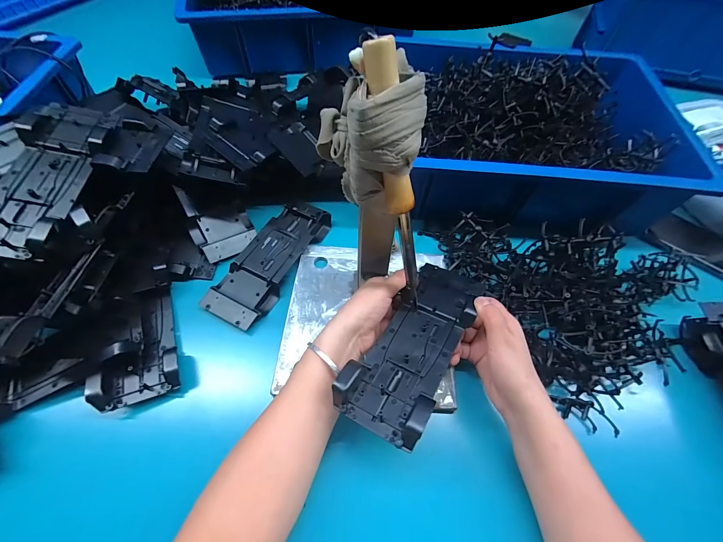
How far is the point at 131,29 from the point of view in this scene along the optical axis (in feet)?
2.617

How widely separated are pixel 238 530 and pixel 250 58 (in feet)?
2.283

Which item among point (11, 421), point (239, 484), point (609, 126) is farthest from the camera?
point (609, 126)

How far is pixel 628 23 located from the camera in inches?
22.59

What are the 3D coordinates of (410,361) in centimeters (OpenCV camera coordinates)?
(4.5, 8.2, 28.8)

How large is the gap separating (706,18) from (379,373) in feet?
2.672

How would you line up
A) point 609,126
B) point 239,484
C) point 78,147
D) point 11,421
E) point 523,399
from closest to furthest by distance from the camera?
point 239,484
point 523,399
point 11,421
point 78,147
point 609,126

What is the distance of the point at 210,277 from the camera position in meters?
0.409

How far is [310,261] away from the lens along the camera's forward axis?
0.421 metres

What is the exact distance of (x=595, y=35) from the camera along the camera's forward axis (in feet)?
2.001

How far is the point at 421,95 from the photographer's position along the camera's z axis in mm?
211

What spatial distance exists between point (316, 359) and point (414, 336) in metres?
0.096

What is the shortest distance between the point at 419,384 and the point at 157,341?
0.952 feet

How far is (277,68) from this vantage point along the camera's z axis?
628 millimetres

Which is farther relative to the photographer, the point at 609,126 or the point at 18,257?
the point at 609,126

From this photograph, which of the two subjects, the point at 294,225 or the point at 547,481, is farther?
the point at 294,225

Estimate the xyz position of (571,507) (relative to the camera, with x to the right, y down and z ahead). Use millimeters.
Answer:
(164, 184, 247)

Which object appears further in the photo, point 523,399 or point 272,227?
point 272,227

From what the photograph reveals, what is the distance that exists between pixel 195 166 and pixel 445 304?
0.322m

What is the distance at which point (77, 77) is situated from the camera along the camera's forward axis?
475mm

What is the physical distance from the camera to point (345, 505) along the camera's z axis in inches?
12.34

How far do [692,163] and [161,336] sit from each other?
0.655 m

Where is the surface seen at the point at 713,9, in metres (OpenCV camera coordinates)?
(0.587, -0.436, 0.530)
